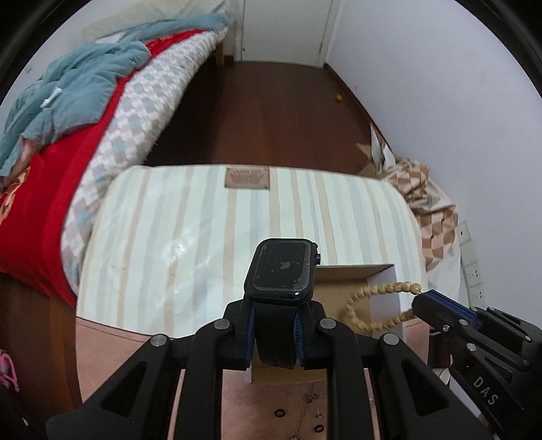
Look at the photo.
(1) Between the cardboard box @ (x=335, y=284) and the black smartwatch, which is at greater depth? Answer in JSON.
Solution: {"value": "cardboard box"}
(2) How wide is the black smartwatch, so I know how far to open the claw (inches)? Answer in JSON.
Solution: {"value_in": 1.0}
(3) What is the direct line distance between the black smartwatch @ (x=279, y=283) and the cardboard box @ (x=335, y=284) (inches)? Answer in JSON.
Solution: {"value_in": 8.1}
